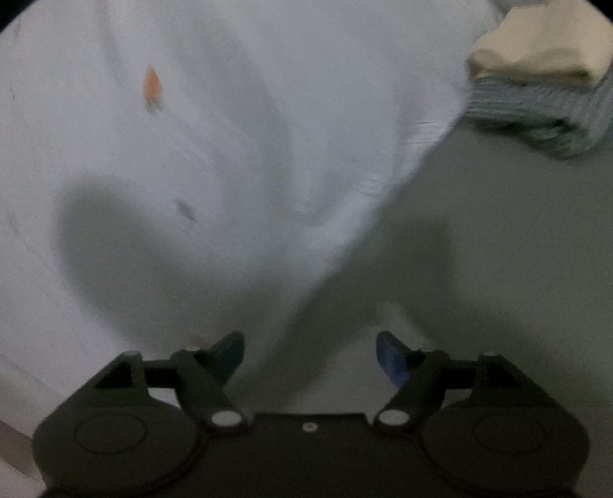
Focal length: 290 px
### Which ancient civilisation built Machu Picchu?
The Inca

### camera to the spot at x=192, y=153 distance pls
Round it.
In this image, the depth of the spot at x=192, y=153 is roughly 40 cm.

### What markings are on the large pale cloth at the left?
Small scattered printed motifs

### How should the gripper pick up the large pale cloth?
Pinch an edge and lift gently

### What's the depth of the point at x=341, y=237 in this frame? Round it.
The scene depth at the point at x=341, y=237 is 54 cm.

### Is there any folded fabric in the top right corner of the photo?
Yes, there is folded fabric in the top right corner.

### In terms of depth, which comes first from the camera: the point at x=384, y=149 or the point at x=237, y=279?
Measured from the camera, the closer of the point at x=384, y=149 and the point at x=237, y=279 is the point at x=384, y=149.

